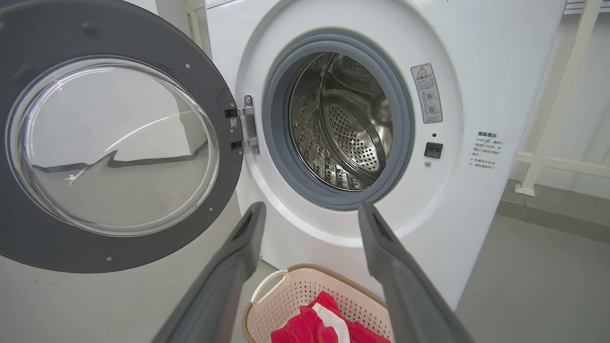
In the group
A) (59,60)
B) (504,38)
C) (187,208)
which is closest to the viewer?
(504,38)

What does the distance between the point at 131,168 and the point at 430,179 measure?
53.9cm

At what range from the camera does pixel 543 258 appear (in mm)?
797

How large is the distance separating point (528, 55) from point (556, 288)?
82.5 centimetres

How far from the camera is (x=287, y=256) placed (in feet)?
2.300

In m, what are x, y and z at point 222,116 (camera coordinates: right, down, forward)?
(-0.187, -0.173, 0.533)

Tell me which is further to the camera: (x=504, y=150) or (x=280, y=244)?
(x=280, y=244)

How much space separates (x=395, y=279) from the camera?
71 millimetres

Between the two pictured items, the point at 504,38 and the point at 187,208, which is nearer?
the point at 504,38

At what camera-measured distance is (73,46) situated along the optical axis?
1.108 ft

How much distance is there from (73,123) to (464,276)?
2.270 ft

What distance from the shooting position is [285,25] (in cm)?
43.7

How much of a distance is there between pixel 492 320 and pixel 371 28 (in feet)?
2.514

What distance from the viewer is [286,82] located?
1.724 ft

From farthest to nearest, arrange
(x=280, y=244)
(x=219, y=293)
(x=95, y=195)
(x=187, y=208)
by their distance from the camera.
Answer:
(x=280, y=244) → (x=187, y=208) → (x=95, y=195) → (x=219, y=293)

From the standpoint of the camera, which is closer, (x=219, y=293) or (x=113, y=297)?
(x=219, y=293)

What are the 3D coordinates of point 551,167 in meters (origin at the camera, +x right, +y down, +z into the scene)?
(1.165, -0.113, 1.050)

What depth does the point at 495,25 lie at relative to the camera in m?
0.255

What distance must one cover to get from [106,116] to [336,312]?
58.0cm

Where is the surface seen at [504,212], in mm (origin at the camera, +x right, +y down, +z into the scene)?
(892, 91, 1015)

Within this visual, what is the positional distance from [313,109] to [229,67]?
37.7 centimetres

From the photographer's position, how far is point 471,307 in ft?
2.127

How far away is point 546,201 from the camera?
3.205 ft
